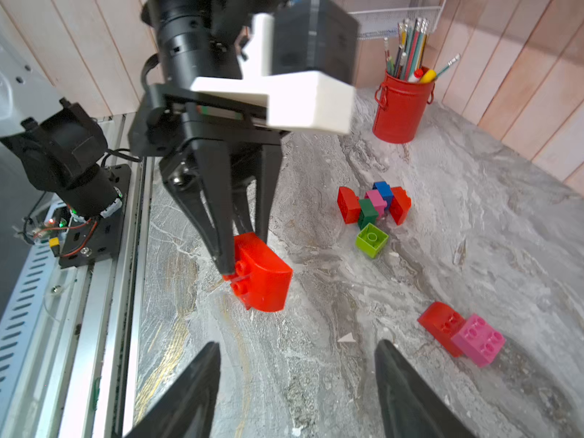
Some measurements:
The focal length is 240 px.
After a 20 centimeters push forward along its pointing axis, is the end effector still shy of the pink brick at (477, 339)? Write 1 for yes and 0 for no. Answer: 0
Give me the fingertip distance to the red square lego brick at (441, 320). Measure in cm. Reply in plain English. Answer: approx 23.9 centimeters
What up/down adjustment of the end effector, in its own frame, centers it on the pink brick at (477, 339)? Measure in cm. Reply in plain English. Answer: It's 11.9 centimeters down.
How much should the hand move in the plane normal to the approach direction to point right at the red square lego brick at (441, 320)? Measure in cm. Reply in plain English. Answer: It's 15.4 centimeters right and 12.8 centimeters down.
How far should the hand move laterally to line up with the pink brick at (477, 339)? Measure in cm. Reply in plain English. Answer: Something like 17.2 centimeters right.
